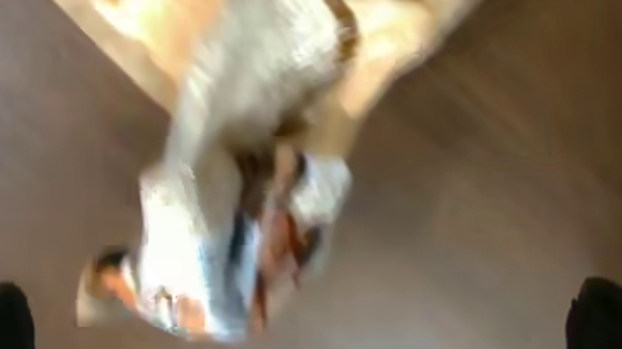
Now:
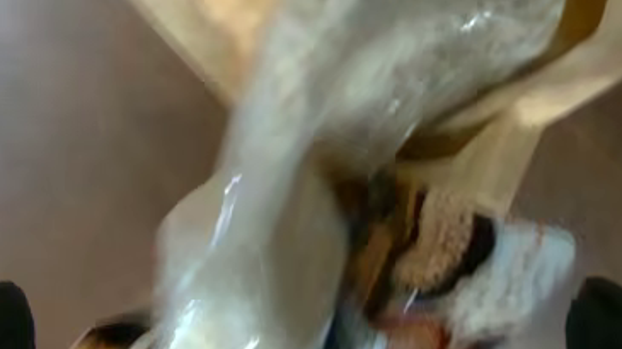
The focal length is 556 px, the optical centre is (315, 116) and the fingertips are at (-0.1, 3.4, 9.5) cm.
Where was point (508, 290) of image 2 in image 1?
[319, 193]
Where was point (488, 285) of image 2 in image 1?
[308, 191]
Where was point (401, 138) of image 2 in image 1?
[271, 125]
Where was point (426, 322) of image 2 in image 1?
[280, 214]
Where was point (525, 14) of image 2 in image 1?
[322, 56]
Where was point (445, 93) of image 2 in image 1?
[291, 99]
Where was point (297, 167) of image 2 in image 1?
[209, 141]
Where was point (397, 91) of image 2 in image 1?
[266, 98]
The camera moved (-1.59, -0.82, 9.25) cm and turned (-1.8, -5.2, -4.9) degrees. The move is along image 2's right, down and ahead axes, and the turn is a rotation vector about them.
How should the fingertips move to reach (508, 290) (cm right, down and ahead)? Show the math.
Match in image 1: (319, 193)
Lens distortion: small
Corrected for the turn = (319, 193) rotated by (1.8, 5.2, 4.9) degrees = (364, 178)
Disparity in x = 364 - 508 = -144 px
Pixels from centre = 364 - 315 = 49 px
Depth = (focal length * move right - pixels from centre * move ahead) / disparity = (556 * (-1.59) - 49 * 9.25) / (-144) = (-884.04 - 453.25) / (-144) = -1337.29 / (-144) = 9.3 cm
Right of the camera = (x - centre x) * depth / focal length = (508 - 315) * 9.3 / 556 = 3.2 cm
Down from the camera = (y - centre y) * depth / focal length = (290 - 116) * 9.3 / 556 = 2.9 cm
From the fingertips = (right, down, depth) - fingertips = (3.2, 2.9, 9.3) - (-0.1, 3.4, 9.5) = (3.3, -0.5, -0.2) cm
Would closing now pinch that exact spot? maybe
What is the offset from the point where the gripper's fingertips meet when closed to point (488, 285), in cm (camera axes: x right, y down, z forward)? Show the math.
Match in image 1: (308, 191)
Lens distortion: small
Corrected for the turn = (308, 191) rotated by (1.8, 5.2, 4.9) degrees = (353, 175)
Disparity in x = 353 - 488 = -135 px
Pixels from centre = 353 - 315 = 38 px
Depth = (focal length * move right - pixels from centre * move ahead) / disparity = (556 * (-1.59) - 38 * 9.25) / (-135) = (-884.04 - 351.5) / (-135) = -1235.54 / (-135) = 9.2 cm
Right of the camera = (x - centre x) * depth / focal length = (488 - 315) * 9.2 / 556 = 2.9 cm
Down from the camera = (y - centre y) * depth / focal length = (285 - 116) * 9.2 / 556 = 2.8 cm
From the fingertips = (right, down, depth) - fingertips = (2.9, 2.8, 9.2) - (-0.1, 3.4, 9.5) = (3.0, -0.6, -0.3) cm
Would closing now pinch that exact spot? maybe
